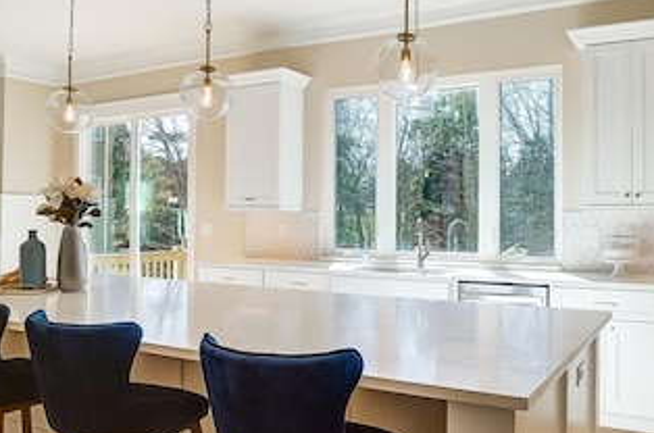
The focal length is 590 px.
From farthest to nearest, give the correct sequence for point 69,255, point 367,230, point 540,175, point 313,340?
point 367,230, point 540,175, point 69,255, point 313,340

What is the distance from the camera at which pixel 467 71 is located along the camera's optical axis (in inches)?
171

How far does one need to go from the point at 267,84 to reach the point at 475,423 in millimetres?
3974

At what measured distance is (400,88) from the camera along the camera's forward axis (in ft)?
8.26

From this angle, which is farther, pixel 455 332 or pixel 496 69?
pixel 496 69

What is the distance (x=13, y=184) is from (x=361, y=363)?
254 inches

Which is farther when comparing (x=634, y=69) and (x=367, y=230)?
(x=367, y=230)

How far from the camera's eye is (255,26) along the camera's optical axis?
17.0 feet

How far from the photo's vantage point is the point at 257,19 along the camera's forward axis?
501 cm

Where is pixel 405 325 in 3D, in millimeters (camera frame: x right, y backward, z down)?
(284, -2066, 383)

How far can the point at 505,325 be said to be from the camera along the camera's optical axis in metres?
2.01

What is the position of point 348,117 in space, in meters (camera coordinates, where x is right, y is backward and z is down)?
(0.21, -4.99, -0.83)

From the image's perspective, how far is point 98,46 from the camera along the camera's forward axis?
6.01 m

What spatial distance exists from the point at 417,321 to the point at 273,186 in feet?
9.65

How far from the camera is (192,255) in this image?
591 centimetres

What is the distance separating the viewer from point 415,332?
1954 millimetres

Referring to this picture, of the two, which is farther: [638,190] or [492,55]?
[492,55]

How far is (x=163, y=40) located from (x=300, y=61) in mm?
1415

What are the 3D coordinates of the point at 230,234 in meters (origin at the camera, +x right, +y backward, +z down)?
(-0.85, -5.66, 0.16)

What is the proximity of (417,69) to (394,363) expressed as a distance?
143 cm

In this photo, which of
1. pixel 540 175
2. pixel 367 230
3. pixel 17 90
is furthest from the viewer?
pixel 17 90

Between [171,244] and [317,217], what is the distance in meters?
1.85

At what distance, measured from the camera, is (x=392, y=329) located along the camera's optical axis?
6.56 feet
